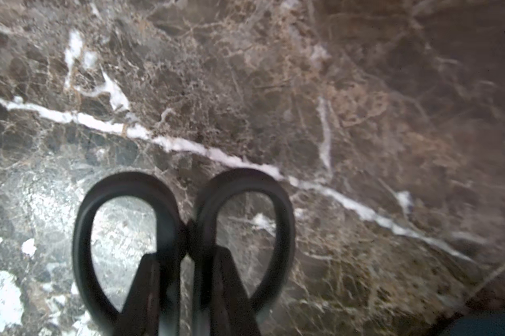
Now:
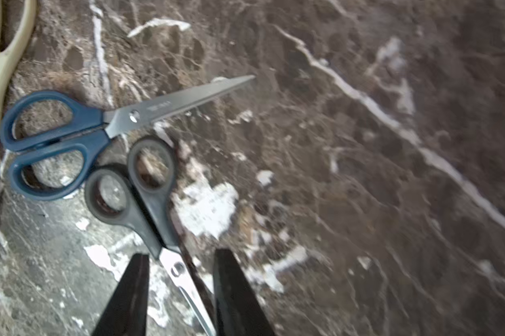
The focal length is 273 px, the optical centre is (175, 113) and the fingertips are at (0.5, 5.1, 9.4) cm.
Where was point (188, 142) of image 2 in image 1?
out of view
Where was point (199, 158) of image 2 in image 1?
out of view
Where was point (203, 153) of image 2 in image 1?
out of view
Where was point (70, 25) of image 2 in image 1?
out of view
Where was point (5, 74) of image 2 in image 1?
out of view
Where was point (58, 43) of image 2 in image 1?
out of view
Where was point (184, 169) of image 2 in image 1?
out of view
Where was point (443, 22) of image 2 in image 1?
out of view
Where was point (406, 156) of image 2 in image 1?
[145, 155]
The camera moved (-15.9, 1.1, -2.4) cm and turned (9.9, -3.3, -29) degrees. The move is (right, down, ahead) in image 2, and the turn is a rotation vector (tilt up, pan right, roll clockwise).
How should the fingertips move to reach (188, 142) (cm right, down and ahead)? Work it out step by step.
Same point in image 1: out of view, so can't triangulate
Depth ≈ 17.8 cm
Right of the camera = (x − centre x) × depth / focal length = (188 − 175) × 17.8 / 273 = 0.8 cm
Down from the camera = (y − centre y) × depth / focal length = (142 − 113) × 17.8 / 273 = 1.9 cm
From the fingertips = (right, down, depth) − fingertips = (0.8, 1.9, 17.8) − (0.5, 5.1, 9.4) = (0.3, -3.2, 8.4) cm
If I closed now, would that point be between the fingertips? no
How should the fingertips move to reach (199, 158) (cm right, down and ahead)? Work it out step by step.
Same point in image 1: out of view, so can't triangulate
Depth ≈ 17.6 cm
Right of the camera ≈ 1.6 cm
Down from the camera ≈ 2.7 cm
From the fingertips = (right, down, depth) − fingertips = (1.6, 2.7, 17.6) − (0.5, 5.1, 9.4) = (1.1, -2.4, 8.2) cm
If I closed now, would that point be between the fingertips? no
